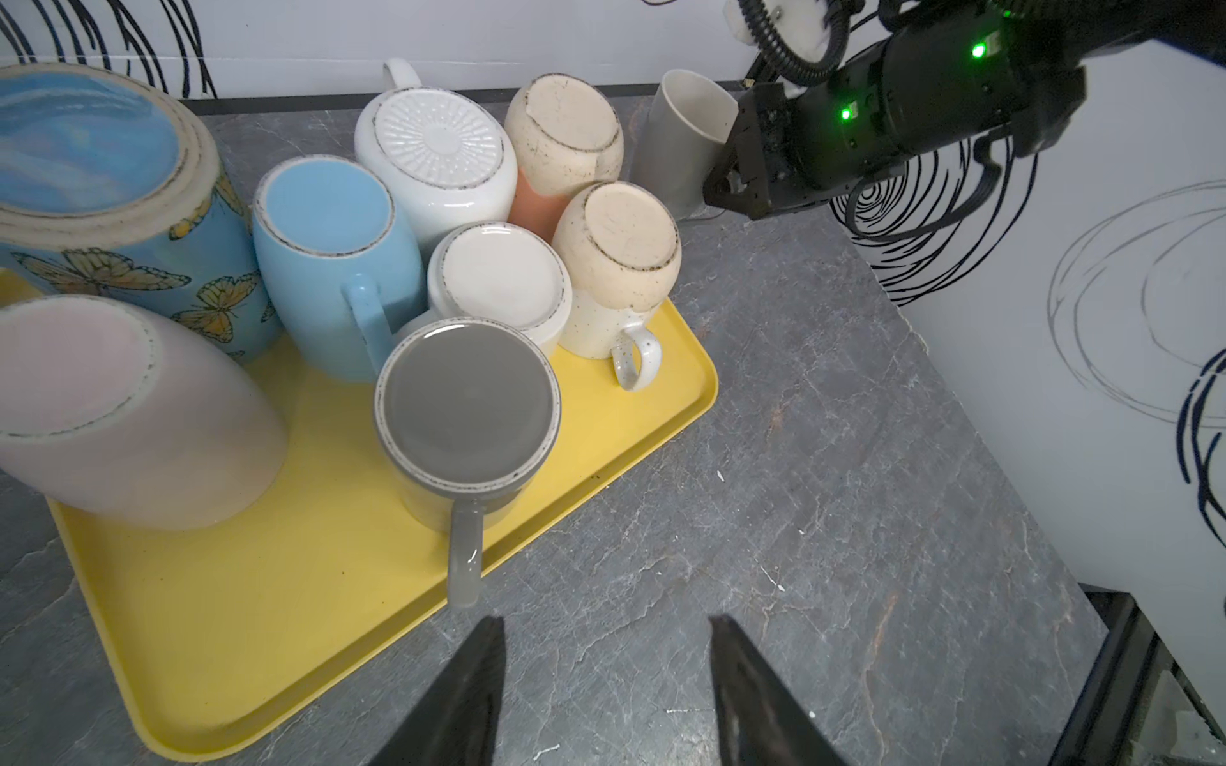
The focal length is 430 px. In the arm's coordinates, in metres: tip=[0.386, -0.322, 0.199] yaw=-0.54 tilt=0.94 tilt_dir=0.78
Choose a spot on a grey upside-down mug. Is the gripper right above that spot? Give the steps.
Grey upside-down mug: pixel (467, 403)
Spot straight below the gripper: (499, 617)
Error right in the image ~ -0.035 m
Error up in the image ~ 0.078 m
Image right, in the arm's axes = (cos(yaw), sin(yaw)) = (cos(-0.54), sin(-0.54)) = (0.858, -0.514)
Image up, in the arm's axes = (-sin(yaw), cos(yaw)) = (0.514, 0.858)
Move = error right * image right + error up * image up = -0.035 * (0.858, -0.514) + 0.078 * (0.514, 0.858) = (0.010, 0.085) m
Target = tip + move = (0.386, -0.322) + (0.010, 0.085) = (0.396, -0.237) m
Distance to move = sqrt(0.010**2 + 0.085**2) = 0.086 m
Lined up (within 0.02 m)? 0.086 >= 0.02, so no
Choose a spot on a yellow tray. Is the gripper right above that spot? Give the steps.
Yellow tray: pixel (266, 630)
Spot straight below the gripper: (499, 617)
Error right in the image ~ -0.116 m
Error up in the image ~ -0.004 m
Image right, in the arm's axes = (cos(yaw), sin(yaw)) = (cos(-0.54), sin(-0.54)) = (0.858, -0.514)
Image up, in the arm's axes = (-sin(yaw), cos(yaw)) = (0.514, 0.858)
Move = error right * image right + error up * image up = -0.116 * (0.858, -0.514) + (-0.004) * (0.514, 0.858) = (-0.102, 0.056) m
Target = tip + move = (0.386, -0.322) + (-0.102, 0.056) = (0.284, -0.266) m
Distance to move = sqrt((-0.102)**2 + 0.056**2) = 0.116 m
Lined up (within 0.02 m)? 0.116 >= 0.02, so no
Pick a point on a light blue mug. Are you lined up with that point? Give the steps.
Light blue mug: pixel (333, 266)
Spot straight below the gripper: (499, 617)
Error right in the image ~ -0.101 m
Error up in the image ~ 0.137 m
Image right, in the arm's axes = (cos(yaw), sin(yaw)) = (cos(-0.54), sin(-0.54)) = (0.858, -0.514)
Image up, in the arm's axes = (-sin(yaw), cos(yaw)) = (0.514, 0.858)
Move = error right * image right + error up * image up = -0.101 * (0.858, -0.514) + 0.137 * (0.514, 0.858) = (-0.016, 0.169) m
Target = tip + move = (0.386, -0.322) + (-0.016, 0.169) = (0.370, -0.153) m
Distance to move = sqrt((-0.016)**2 + 0.169**2) = 0.170 m
Lined up (within 0.02 m)? 0.170 >= 0.02, so no
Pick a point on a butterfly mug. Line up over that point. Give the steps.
Butterfly mug: pixel (113, 199)
Spot straight below the gripper: (499, 617)
Error right in the image ~ -0.171 m
Error up in the image ~ 0.137 m
Image right, in the arm's axes = (cos(yaw), sin(yaw)) = (cos(-0.54), sin(-0.54)) = (0.858, -0.514)
Image up, in the arm's axes = (-sin(yaw), cos(yaw)) = (0.514, 0.858)
Move = error right * image right + error up * image up = -0.171 * (0.858, -0.514) + 0.137 * (0.514, 0.858) = (-0.076, 0.205) m
Target = tip + move = (0.386, -0.322) + (-0.076, 0.205) = (0.310, -0.117) m
Distance to move = sqrt((-0.076)**2 + 0.205**2) = 0.219 m
Lined up to begin with (within 0.02 m)? 0.219 >= 0.02, so no
